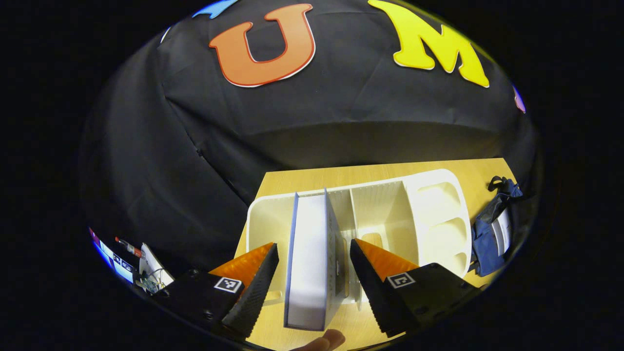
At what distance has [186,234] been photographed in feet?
1.675

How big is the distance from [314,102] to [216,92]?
0.297 meters

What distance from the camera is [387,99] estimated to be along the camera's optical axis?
299 mm

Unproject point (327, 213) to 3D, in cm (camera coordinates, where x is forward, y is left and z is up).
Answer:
(14.9, -1.6, -4.1)

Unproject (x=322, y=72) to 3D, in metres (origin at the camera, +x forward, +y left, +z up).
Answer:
(0.279, -0.025, 0.277)

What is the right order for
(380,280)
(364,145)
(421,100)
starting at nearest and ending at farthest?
(380,280) < (421,100) < (364,145)

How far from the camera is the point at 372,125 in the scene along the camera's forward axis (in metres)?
0.363

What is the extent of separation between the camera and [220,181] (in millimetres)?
595

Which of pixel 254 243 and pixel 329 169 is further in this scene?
pixel 329 169

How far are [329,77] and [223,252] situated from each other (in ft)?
3.413

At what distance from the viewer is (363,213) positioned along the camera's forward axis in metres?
0.266

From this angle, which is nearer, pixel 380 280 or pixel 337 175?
pixel 380 280

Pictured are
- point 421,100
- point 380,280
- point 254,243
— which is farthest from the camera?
point 421,100

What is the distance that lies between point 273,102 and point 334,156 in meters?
0.255

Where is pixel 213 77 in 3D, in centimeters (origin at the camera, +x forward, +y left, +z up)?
(28.5, 28.5, 33.0)

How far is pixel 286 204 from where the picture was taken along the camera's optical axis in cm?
23.3

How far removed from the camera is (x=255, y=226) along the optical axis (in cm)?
22.1

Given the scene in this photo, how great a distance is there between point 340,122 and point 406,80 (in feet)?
0.731

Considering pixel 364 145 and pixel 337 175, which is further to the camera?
pixel 337 175

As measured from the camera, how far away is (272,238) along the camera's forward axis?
244 millimetres

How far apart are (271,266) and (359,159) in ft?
1.400

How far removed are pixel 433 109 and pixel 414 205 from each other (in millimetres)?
317

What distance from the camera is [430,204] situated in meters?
0.180
